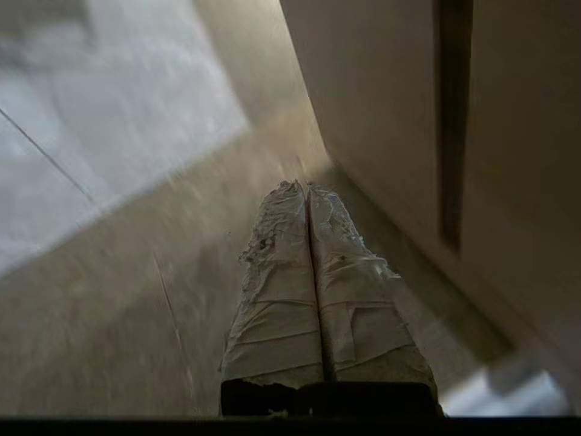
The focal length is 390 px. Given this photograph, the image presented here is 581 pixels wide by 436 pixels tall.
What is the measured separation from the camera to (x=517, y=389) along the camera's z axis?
15.06 inches

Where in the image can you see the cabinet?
[547, 151]

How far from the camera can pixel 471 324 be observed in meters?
0.426

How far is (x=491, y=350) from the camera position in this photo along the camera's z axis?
408 mm

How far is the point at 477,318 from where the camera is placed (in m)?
0.426

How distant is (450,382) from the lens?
0.404m
